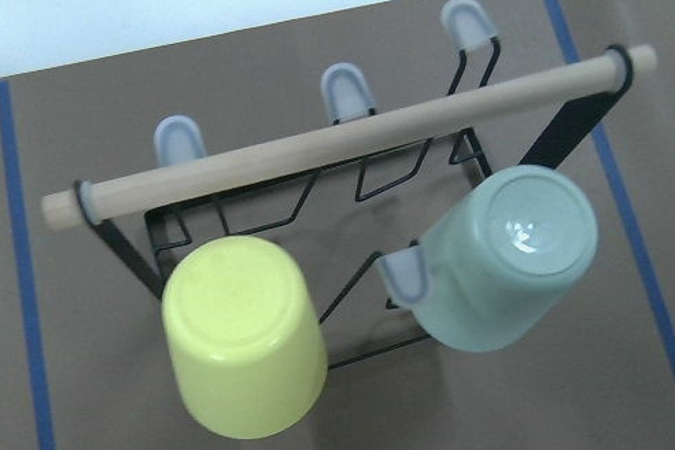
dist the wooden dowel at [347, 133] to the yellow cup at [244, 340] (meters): 0.089
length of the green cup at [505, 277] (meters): 0.098
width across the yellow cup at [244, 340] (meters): 0.063
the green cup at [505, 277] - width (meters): 0.063
